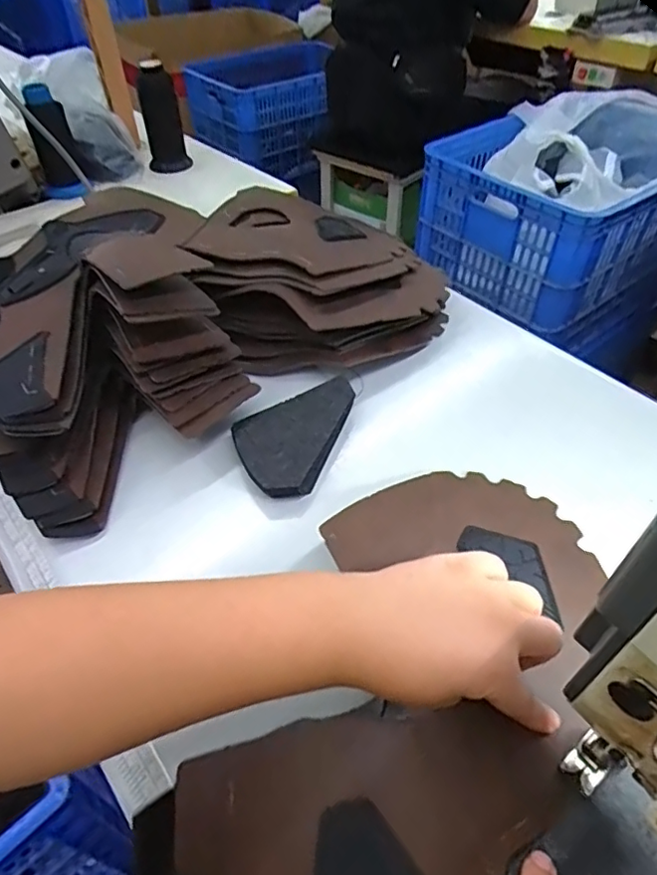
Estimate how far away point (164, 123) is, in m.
0.752
